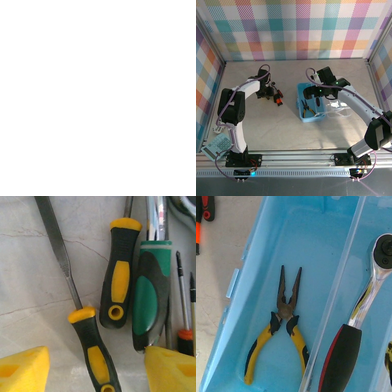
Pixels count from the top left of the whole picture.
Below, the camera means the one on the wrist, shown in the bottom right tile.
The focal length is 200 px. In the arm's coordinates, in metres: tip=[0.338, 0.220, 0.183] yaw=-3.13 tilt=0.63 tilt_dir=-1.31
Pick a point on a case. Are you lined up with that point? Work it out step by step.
Case: at (309, 235)
Spot straight below the gripper: (307, 324)
Gap right in the picture ~ 0.005 m
Gap up in the picture ~ 0.115 m
Picture right, in the arm's axes = (cos(yaw), sin(yaw)) = (cos(-3.13), sin(-3.13)) = (-1.000, -0.012)
Picture up, in the arm's axes = (-sin(yaw), cos(yaw)) = (0.012, -1.000)
Move = gap right * picture right + gap up * picture up = 0.005 * (-1.000, -0.012) + 0.115 * (0.012, -1.000) = (-0.004, -0.115) m
New position = tip + move = (0.338, 0.220) + (-0.004, -0.115) = (0.334, 0.105) m
Length of the move = sqrt((-0.004)**2 + (-0.115)**2) = 0.115 m
Lined up (within 0.02 m)? 0.115 >= 0.02, so no
